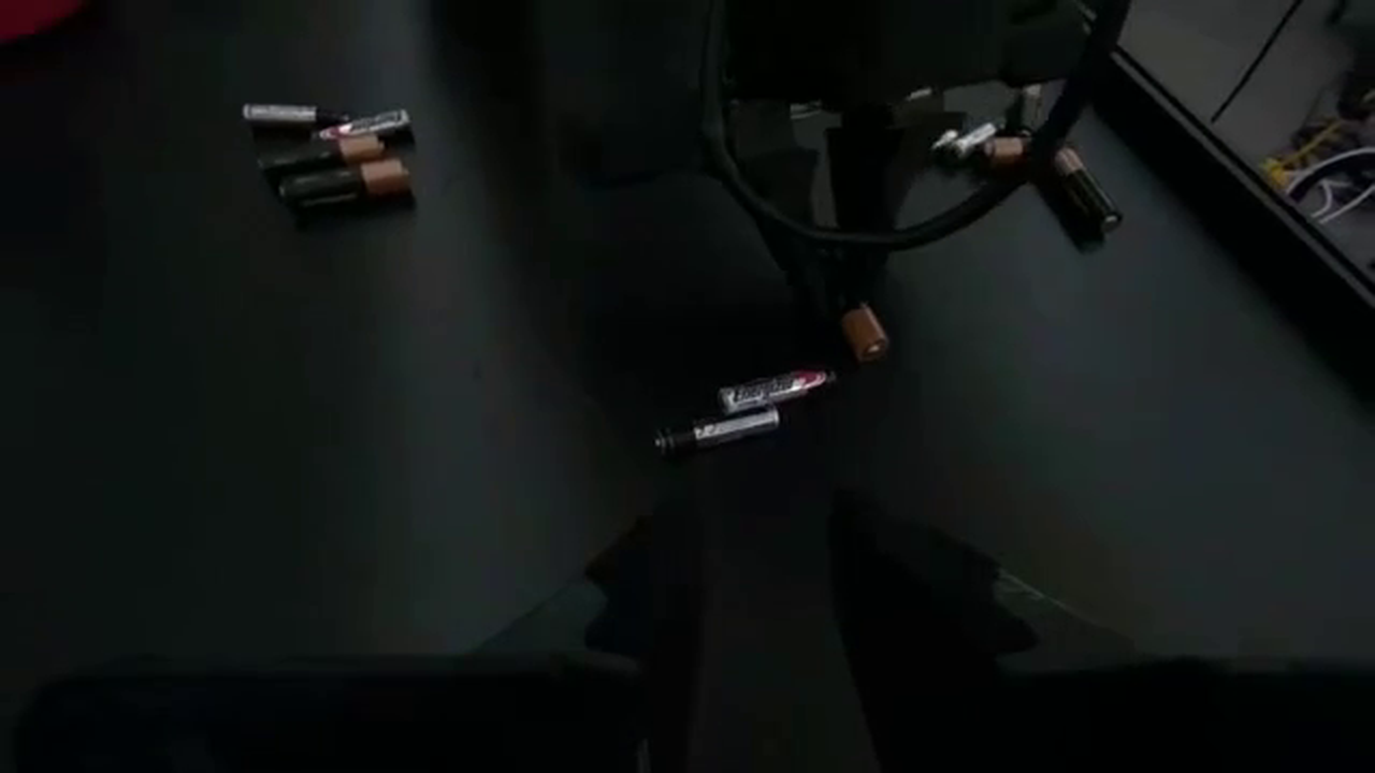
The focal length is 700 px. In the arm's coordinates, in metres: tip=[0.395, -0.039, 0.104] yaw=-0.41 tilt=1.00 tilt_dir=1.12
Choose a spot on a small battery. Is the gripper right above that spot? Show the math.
Small battery: at (714, 430)
Spot straight below the gripper: (703, 687)
Error right in the image: about 0.004 m
Error up in the image: about 0.082 m
Image right, in the arm's axes = (cos(yaw), sin(yaw)) = (cos(-0.41), sin(-0.41)) = (0.917, -0.399)
Image up, in the arm's axes = (-sin(yaw), cos(yaw)) = (0.399, 0.917)
Move = error right * image right + error up * image up = 0.004 * (0.917, -0.399) + 0.082 * (0.399, 0.917) = (0.036, 0.074) m
Goal = tip + move = (0.395, -0.039) + (0.036, 0.074) = (0.431, 0.035) m
Length of the move = sqrt(0.036^2 + 0.074^2) = 0.082 m
Lined up (within 0.02 m)? 0.082 >= 0.02, so no
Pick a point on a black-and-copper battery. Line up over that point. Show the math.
Black-and-copper battery: at (374, 181)
Spot straight below the gripper: (703, 687)
Error right in the image: about -0.139 m
Error up in the image: about 0.192 m
Image right, in the arm's axes = (cos(yaw), sin(yaw)) = (cos(-0.41), sin(-0.41)) = (0.917, -0.399)
Image up, in the arm's axes = (-sin(yaw), cos(yaw)) = (0.399, 0.917)
Move = error right * image right + error up * image up = -0.139 * (0.917, -0.399) + 0.192 * (0.399, 0.917) = (-0.051, 0.232) m
Goal = tip + move = (0.395, -0.039) + (-0.051, 0.232) = (0.344, 0.193) m
Length of the move = sqrt((-0.051)^2 + 0.232^2) = 0.238 m
Already lined up (within 0.02 m)? 0.238 >= 0.02, so no
